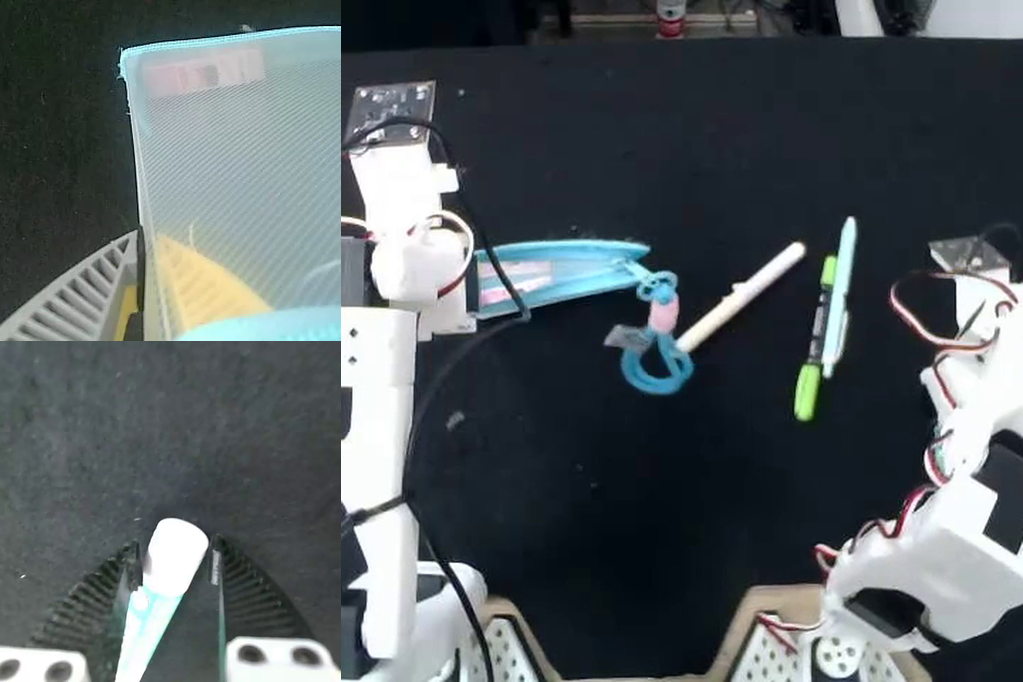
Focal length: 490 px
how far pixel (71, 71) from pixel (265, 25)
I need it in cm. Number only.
9.8
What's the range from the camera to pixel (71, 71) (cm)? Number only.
24.6
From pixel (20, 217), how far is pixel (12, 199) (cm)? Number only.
1.0
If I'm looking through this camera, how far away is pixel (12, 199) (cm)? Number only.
25.6
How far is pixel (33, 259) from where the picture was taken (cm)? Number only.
26.0
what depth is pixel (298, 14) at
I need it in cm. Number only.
24.2
